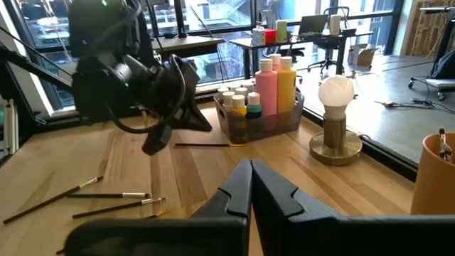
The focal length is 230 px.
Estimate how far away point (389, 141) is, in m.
1.969
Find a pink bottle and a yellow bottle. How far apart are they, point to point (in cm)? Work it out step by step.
Pink bottle: at (266, 89), depth ≈ 51.6 cm
Yellow bottle: at (286, 84), depth ≈ 52.2 cm
Offset across the image ≈ 4.6 cm
Depth offset = 52.2 - 51.6 = 0.6 cm
Total distance = sqrt(offset across the image^2 + depth offset^2) = sqrt(4.6^2 + 0.6^2) = 4.6 cm
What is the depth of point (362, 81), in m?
3.451
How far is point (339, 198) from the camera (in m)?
0.356
